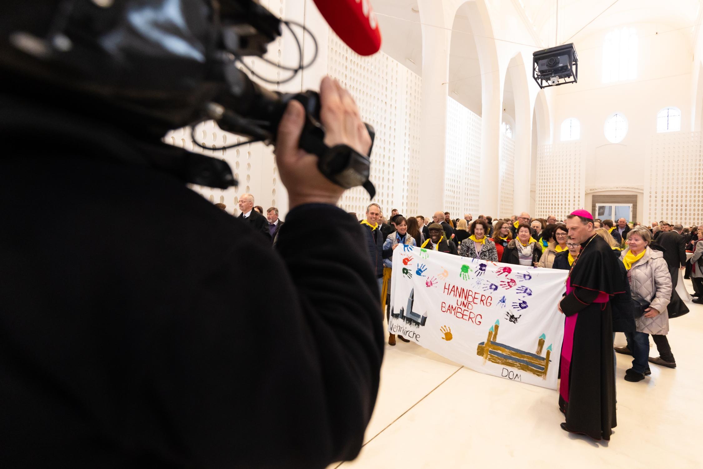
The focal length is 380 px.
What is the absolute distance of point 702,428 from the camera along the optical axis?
3.07 m

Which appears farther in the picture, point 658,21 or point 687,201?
point 658,21

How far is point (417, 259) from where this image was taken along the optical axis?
15.0ft

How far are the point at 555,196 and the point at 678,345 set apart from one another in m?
15.2

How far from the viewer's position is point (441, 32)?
1039 centimetres

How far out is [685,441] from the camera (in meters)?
2.87

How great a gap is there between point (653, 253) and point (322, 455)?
4878mm

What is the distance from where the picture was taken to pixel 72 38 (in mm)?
334

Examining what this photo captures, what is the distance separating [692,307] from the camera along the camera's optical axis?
7176 mm

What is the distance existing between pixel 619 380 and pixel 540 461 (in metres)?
2.06

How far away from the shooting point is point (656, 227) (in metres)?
12.3

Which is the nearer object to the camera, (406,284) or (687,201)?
(406,284)

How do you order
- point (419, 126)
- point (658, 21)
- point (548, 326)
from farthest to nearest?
point (658, 21)
point (419, 126)
point (548, 326)

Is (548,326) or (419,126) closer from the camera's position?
(548,326)

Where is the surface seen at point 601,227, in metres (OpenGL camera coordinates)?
(2.41, 0.06, -3.69)

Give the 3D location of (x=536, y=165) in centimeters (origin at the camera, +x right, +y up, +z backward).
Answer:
(952, 352, -1964)

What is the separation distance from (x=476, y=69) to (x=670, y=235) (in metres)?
17.8

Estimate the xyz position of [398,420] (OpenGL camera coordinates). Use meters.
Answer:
(0.37, -1.45, -2.99)

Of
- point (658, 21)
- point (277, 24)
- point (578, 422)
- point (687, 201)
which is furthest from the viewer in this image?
point (658, 21)

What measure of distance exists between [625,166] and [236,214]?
878 inches

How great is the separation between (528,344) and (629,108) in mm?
23234

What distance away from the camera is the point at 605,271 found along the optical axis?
2801mm

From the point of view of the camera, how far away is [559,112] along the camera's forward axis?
901 inches
